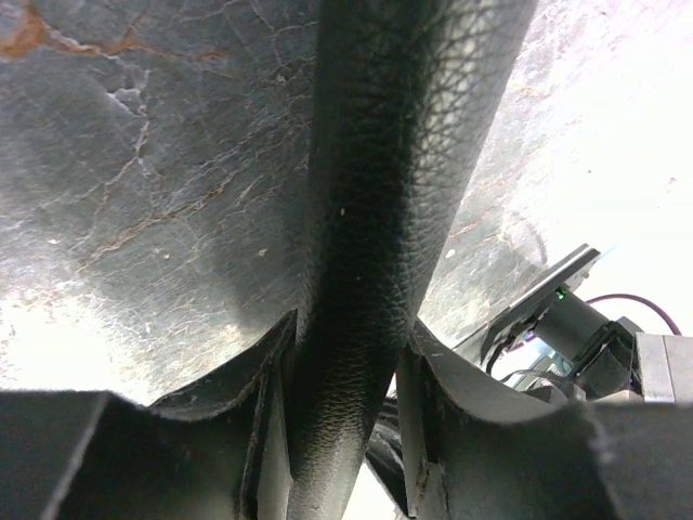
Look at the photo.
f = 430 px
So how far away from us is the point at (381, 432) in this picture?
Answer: The point at (381, 432) is at a depth of 0.22 meters.
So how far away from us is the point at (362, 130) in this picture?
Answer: The point at (362, 130) is at a depth of 0.07 meters.
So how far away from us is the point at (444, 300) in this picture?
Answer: The point at (444, 300) is at a depth of 0.29 meters.
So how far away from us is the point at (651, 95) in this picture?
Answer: The point at (651, 95) is at a depth of 0.31 meters.
